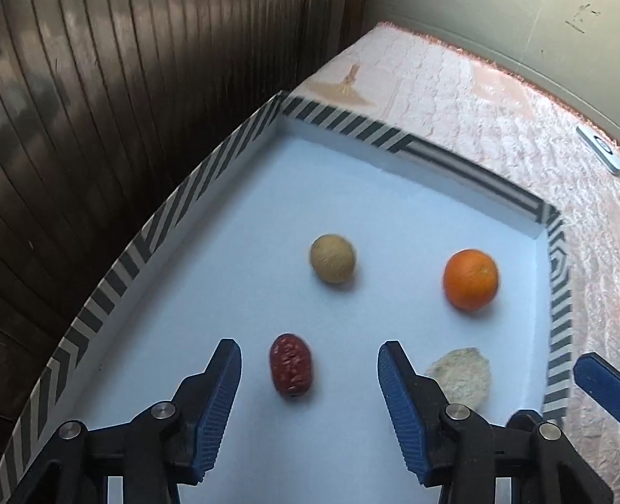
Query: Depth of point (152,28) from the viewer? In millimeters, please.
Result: 222
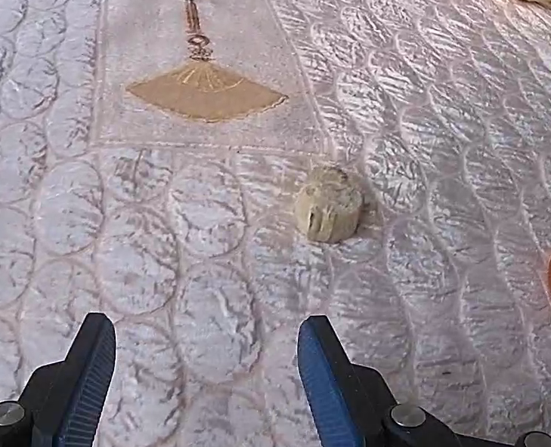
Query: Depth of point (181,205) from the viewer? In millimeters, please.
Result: 182
